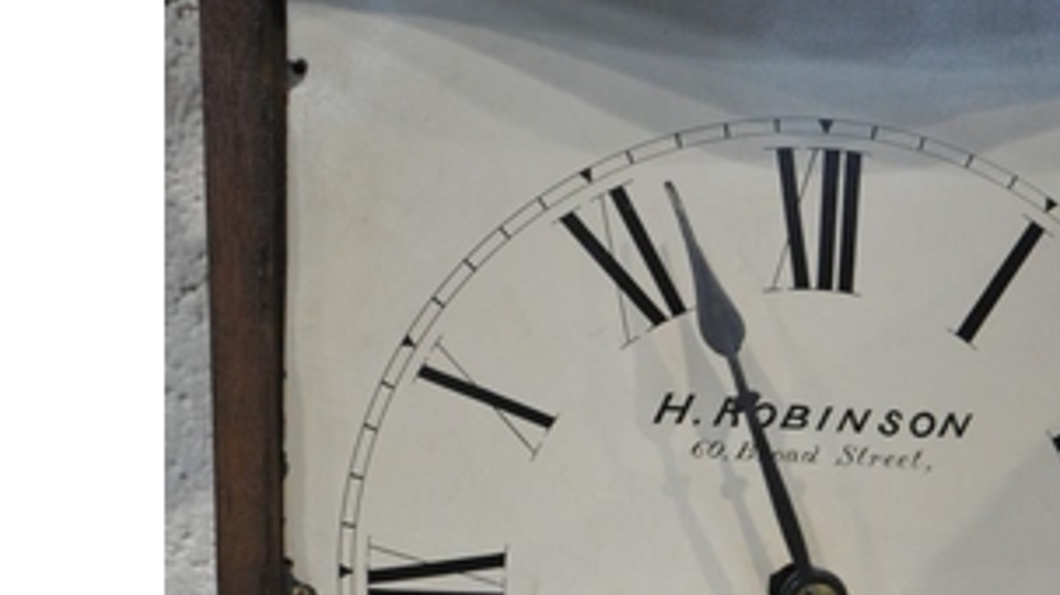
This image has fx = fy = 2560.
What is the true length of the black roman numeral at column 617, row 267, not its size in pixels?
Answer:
The object referred to as the black roman numeral at column 617, row 267 is roughly 0.033 m long.
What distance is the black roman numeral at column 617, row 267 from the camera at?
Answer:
Relative to the camera, the black roman numeral at column 617, row 267 sits at a depth of 0.611 m.
